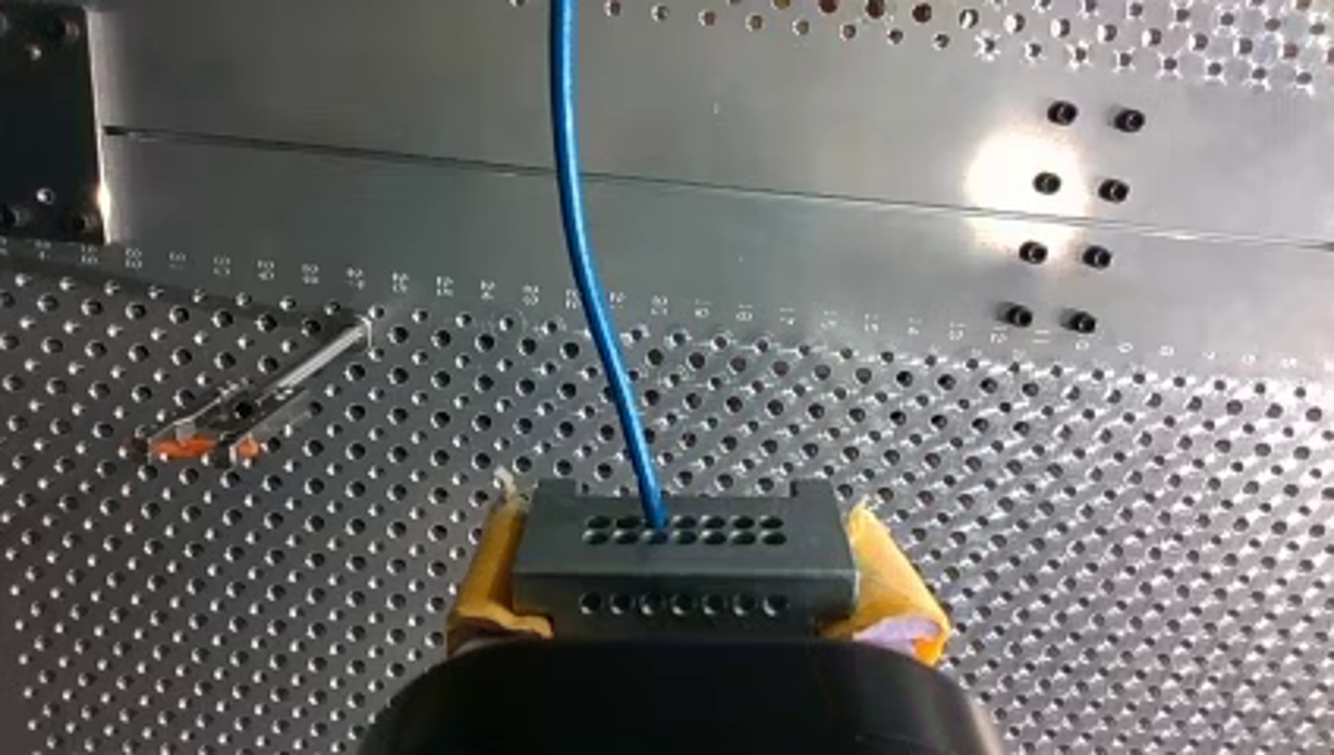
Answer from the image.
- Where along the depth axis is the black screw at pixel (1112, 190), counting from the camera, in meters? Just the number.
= 0.421
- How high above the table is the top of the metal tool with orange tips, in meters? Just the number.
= 0.162
